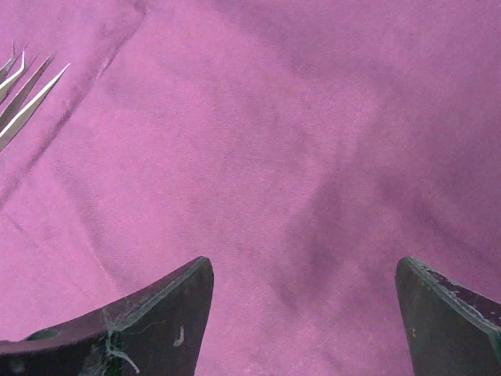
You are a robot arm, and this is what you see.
Query: Tell me how much farther the gripper must advance to line up with the cloth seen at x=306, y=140. (Unit: meters)
Result: Approximately 0.106 m
